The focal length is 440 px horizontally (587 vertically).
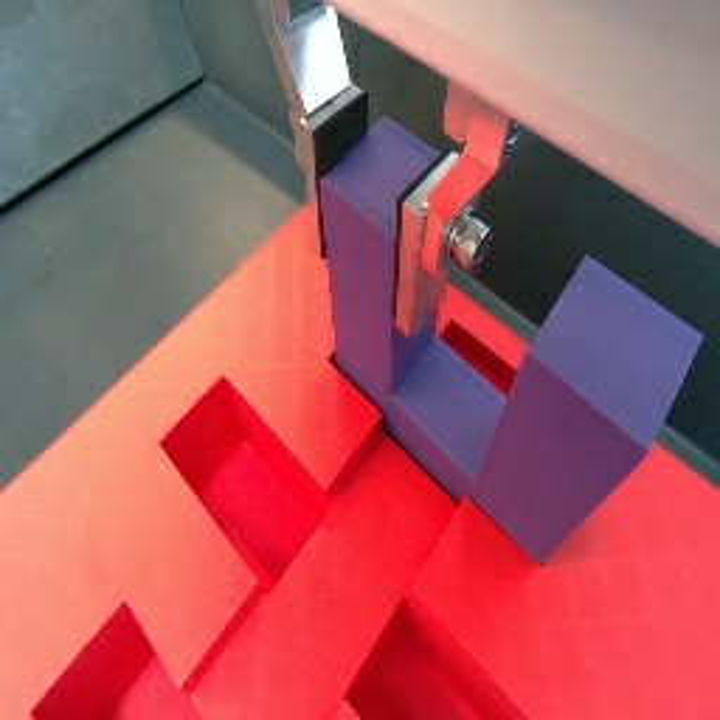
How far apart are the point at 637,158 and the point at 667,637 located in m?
0.14

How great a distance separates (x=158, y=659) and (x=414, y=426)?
0.425 ft

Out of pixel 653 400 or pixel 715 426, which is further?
pixel 715 426

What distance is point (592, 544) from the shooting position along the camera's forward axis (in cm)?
15.7

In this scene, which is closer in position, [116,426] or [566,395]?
[566,395]

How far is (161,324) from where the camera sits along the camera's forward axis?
27.3cm

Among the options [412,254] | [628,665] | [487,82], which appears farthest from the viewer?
[628,665]

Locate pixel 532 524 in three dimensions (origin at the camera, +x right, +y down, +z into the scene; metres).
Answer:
(0.059, 0.041, 0.143)

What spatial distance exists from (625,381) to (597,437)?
11mm

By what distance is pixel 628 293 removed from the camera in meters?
0.11

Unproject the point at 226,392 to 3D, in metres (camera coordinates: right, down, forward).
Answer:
(-0.057, 0.011, 0.198)

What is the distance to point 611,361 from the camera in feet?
0.33

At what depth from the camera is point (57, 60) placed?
341mm

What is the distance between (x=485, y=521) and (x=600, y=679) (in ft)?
0.16

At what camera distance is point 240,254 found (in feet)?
0.98

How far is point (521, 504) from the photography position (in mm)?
143

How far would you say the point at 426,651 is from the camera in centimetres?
17.7

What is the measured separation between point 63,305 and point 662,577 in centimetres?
33.4

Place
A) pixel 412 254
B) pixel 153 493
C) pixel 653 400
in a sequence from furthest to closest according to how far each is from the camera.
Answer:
pixel 153 493 → pixel 412 254 → pixel 653 400

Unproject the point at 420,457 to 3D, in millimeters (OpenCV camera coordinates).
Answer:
(28, 30, 182)

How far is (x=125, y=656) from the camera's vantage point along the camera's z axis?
16.5 cm

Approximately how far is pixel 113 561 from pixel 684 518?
209 mm
